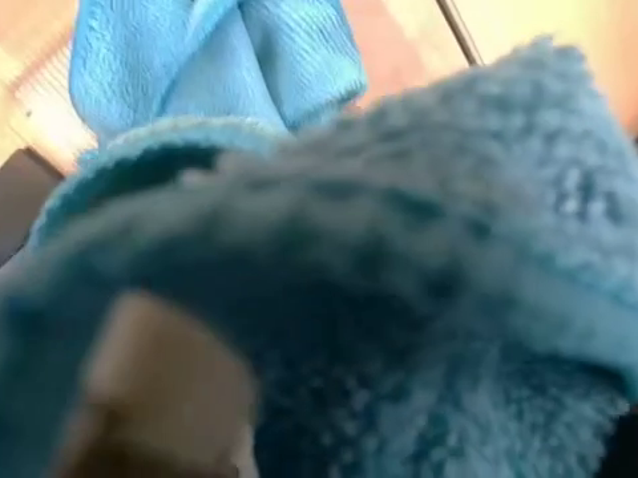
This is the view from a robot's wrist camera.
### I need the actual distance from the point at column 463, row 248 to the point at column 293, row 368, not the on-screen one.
2.8 centimetres

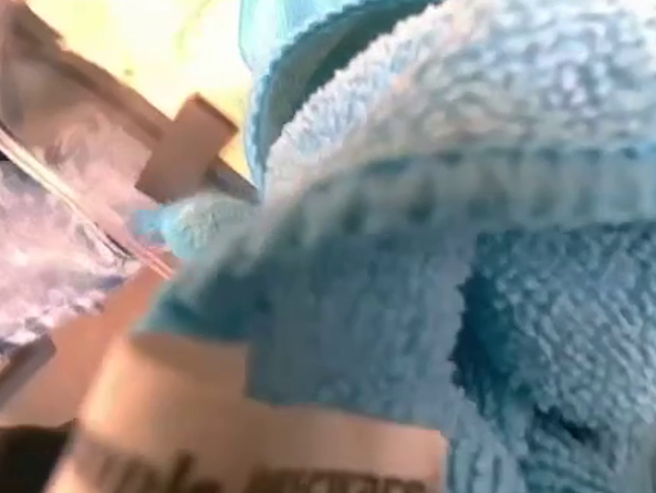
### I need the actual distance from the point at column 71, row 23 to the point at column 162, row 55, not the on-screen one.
3.9 centimetres

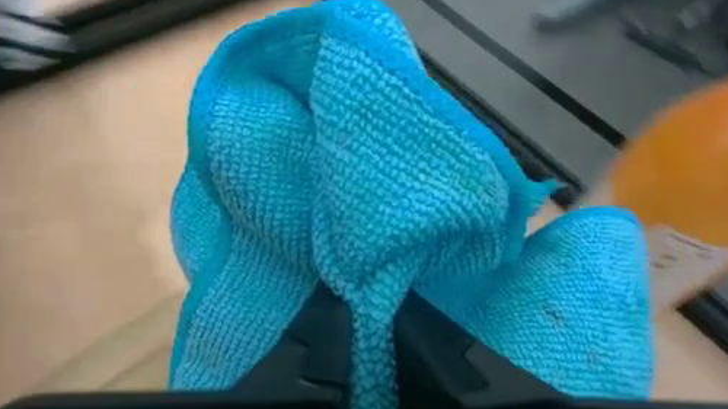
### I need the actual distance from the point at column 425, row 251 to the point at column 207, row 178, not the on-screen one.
5.3 centimetres

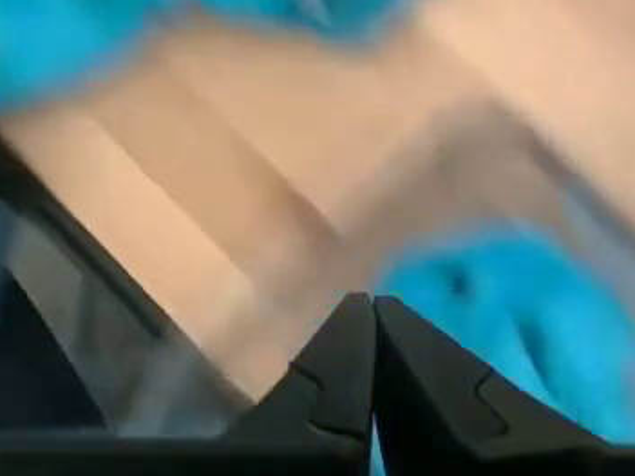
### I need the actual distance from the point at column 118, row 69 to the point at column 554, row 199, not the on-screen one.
21.5 centimetres

